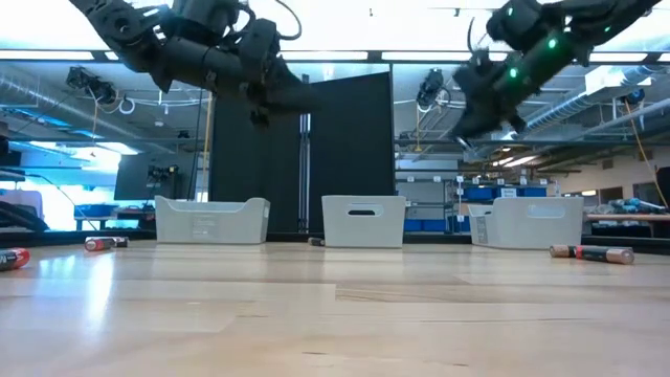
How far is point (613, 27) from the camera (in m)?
0.46
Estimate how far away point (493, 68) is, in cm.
53.5
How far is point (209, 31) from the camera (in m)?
0.45
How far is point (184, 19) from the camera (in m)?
0.43
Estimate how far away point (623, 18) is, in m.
0.45
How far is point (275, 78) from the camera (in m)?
0.43
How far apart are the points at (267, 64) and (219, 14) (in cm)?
10.8
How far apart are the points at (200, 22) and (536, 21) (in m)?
0.47
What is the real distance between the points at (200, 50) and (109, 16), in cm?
10.7
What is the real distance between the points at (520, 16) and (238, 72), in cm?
41.9
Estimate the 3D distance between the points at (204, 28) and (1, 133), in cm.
27.0
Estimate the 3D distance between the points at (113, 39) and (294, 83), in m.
0.22
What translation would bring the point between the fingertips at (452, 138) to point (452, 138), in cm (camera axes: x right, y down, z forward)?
-0.4, 0.2, -1.2
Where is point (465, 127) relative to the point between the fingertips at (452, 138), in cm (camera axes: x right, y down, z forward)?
0.8, -1.4, -3.6
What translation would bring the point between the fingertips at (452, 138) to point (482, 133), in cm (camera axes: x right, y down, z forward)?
4.1, -0.5, -2.3
